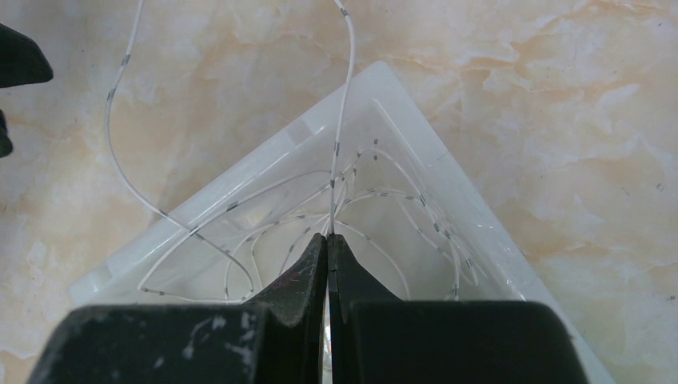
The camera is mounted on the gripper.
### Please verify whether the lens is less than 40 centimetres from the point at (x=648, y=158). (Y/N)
Y

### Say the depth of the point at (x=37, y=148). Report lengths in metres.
Roughly 0.227 metres from the viewpoint.

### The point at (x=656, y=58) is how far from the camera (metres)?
It's 0.163 metres away.

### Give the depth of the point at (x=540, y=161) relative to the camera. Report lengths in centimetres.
Maybe 17.1 centimetres.

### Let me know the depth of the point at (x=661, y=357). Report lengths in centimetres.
Estimated at 15.9 centimetres.

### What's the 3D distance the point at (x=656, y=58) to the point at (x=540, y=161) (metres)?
That's roughly 0.071 metres.

